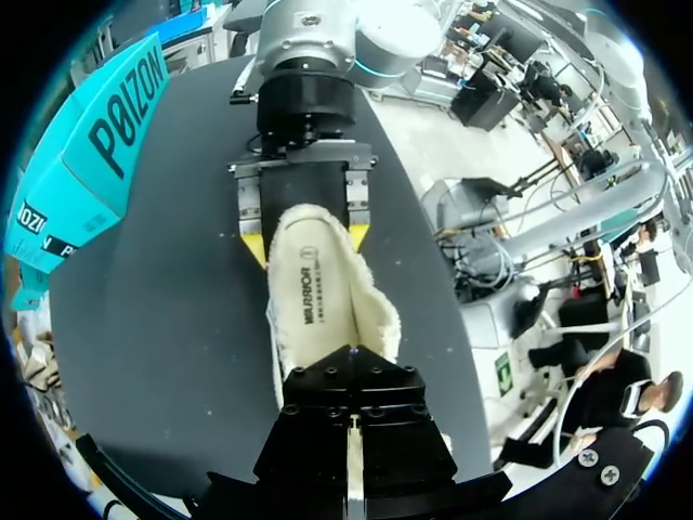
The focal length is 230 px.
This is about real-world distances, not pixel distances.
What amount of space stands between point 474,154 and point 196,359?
2.153m

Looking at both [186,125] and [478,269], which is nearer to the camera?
[186,125]

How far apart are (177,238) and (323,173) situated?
0.639 ft

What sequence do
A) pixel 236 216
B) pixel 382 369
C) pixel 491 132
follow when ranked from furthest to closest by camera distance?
pixel 491 132, pixel 236 216, pixel 382 369

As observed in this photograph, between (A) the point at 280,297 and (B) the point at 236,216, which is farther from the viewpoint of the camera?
(B) the point at 236,216

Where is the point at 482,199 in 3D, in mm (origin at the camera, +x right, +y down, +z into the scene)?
(634, -327, 963)

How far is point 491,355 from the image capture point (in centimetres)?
115.5

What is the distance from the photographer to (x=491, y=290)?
928 millimetres

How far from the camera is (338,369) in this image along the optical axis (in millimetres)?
86

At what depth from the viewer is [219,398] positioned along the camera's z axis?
176 mm

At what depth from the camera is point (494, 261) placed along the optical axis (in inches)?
34.44

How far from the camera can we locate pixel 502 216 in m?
1.016

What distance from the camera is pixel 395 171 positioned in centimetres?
30.4

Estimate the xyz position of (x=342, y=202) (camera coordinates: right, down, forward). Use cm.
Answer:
(-1.2, -7.7, 26.7)

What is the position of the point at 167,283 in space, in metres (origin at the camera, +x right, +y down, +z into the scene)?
(-0.202, 0.018, 0.188)

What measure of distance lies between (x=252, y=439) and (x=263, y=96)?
11.95 inches

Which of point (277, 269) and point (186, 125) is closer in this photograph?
point (277, 269)

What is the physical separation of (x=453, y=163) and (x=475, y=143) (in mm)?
572

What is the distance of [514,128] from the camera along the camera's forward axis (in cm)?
224.4

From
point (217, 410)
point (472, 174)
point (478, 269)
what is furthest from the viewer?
point (472, 174)

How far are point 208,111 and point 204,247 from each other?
0.245m

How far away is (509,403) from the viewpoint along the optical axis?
1.116 meters

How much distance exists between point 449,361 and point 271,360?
8.32 inches
